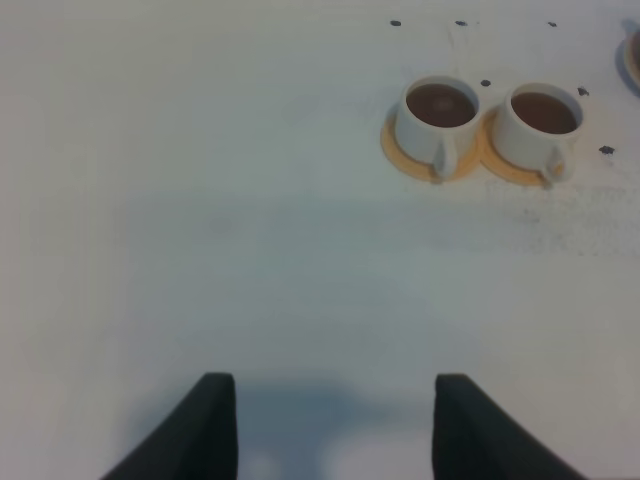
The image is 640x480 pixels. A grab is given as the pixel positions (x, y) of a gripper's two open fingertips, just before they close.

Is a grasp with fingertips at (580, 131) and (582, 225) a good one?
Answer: No

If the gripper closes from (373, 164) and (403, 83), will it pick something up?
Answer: No

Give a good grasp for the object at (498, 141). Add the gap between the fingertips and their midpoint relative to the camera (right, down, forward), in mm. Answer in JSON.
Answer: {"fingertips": [[495, 173], [591, 135]], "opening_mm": 86, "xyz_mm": [151, -62, 420]}

